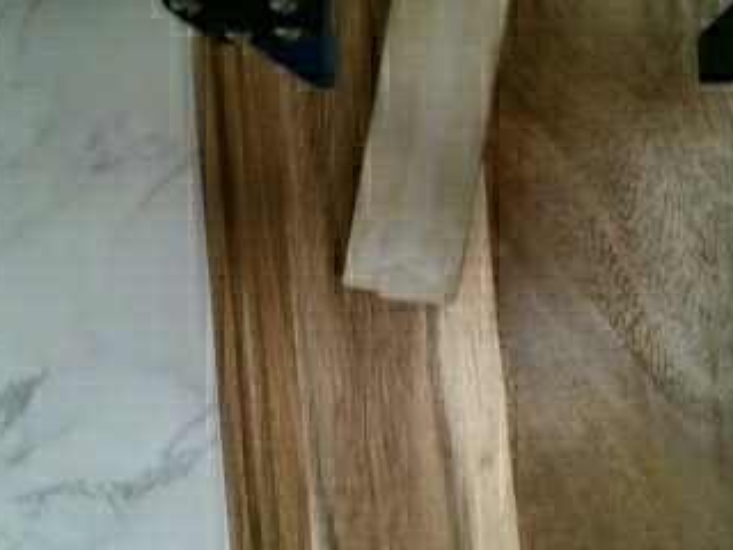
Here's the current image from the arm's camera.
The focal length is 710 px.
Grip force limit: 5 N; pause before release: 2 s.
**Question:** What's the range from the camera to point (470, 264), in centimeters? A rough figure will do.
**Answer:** approximately 22 centimetres

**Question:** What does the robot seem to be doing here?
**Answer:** It seems to be moving or positioning a pale bar over a wooden board, though the exact goal isn't clear.

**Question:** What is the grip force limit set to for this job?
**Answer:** 5 N

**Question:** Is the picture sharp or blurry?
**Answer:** Rather blurry, with blocky compression

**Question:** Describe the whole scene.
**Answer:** A pale, flat-sided bar reaches in from the top over a wooden board with light and dark stripes. A white marble-look surface with grey veins is on the left, and a brown wooden surface with visible grain is on the right. Dark parts, probably from the gripper, show at the top left and the right edge.

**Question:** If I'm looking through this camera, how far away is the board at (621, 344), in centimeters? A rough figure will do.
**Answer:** approximately 21 centimetres

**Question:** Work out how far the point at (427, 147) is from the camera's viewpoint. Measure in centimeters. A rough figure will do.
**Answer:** approximately 20 centimetres

